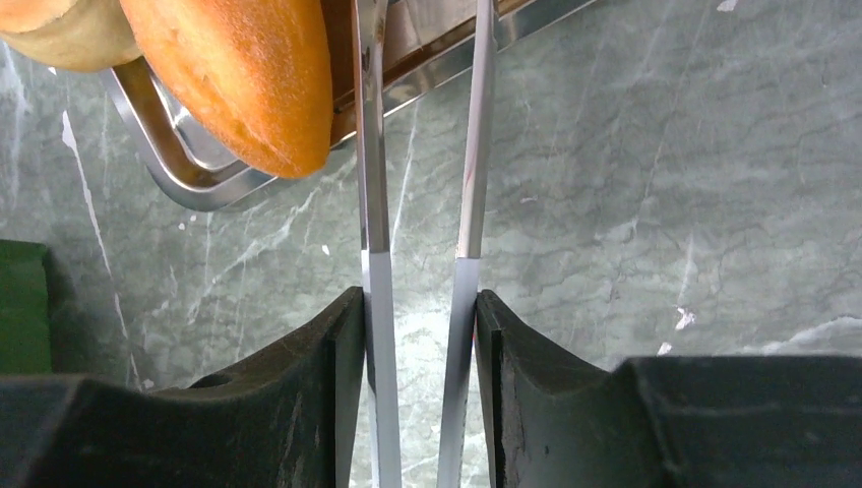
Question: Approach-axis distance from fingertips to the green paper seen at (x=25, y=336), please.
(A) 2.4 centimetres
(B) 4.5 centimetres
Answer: B

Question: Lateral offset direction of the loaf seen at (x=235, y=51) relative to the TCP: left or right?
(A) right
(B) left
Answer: B

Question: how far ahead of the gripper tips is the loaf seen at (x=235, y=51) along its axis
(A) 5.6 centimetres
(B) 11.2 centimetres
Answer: A

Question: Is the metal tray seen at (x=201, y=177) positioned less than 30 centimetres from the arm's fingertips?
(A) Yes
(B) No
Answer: A

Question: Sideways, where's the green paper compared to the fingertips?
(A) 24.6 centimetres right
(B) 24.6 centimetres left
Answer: B

